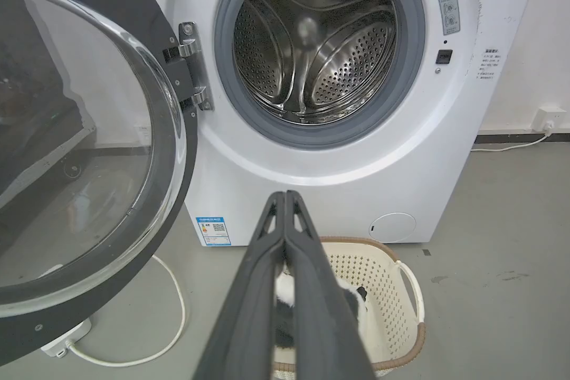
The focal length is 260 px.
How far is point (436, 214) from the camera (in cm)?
61.2
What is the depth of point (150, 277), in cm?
67.1
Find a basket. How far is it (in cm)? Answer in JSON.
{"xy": [366, 264], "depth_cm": 55.8}
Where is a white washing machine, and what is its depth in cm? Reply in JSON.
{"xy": [342, 70], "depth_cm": 76.9}
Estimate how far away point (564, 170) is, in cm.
92.0
